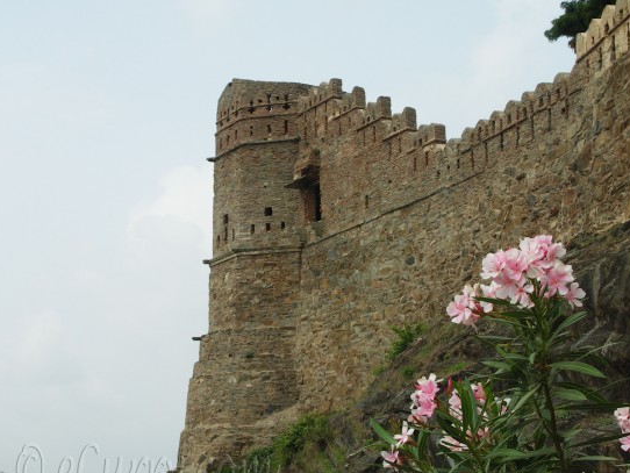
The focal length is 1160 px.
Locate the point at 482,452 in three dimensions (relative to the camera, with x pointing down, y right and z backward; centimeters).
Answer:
(139, 108, -747)

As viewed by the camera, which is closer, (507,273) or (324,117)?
(507,273)

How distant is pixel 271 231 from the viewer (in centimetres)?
2718

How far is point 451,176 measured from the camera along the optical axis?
23.4 meters

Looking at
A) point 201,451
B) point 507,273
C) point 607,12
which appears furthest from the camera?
point 201,451

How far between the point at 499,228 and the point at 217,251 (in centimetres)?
843

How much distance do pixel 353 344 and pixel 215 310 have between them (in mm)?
3950

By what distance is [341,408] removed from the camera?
2441 cm

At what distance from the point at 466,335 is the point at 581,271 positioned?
4226 millimetres

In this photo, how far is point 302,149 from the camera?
2763 centimetres

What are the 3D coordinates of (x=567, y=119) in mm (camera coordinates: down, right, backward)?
(-2056, 4427, -20387)

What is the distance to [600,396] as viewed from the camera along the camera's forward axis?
7.18m

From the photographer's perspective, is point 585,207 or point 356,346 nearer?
point 585,207

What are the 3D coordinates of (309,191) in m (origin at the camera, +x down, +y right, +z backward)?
(-1.07, -0.12, -27.46)

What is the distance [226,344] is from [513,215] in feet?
26.5

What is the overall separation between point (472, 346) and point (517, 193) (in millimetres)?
3904

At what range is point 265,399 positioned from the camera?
2577 cm

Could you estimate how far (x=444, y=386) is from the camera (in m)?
16.7

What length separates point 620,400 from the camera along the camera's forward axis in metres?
13.5

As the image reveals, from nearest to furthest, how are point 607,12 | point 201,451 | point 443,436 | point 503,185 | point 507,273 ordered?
point 507,273 < point 443,436 < point 607,12 < point 503,185 < point 201,451

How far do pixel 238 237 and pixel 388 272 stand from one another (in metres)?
4.29

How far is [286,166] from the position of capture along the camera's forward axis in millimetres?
27658
